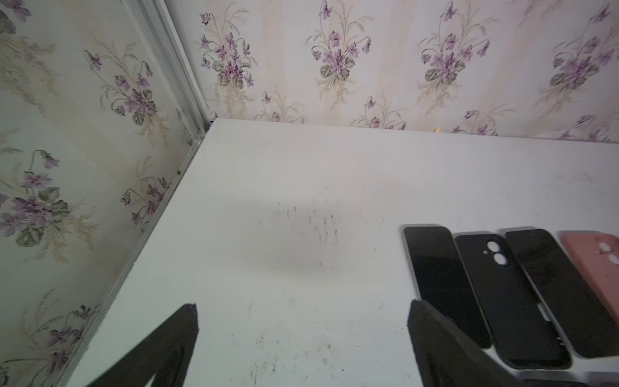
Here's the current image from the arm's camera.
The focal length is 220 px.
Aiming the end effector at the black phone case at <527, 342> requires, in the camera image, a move down.
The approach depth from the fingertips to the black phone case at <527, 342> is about 0.088 m.
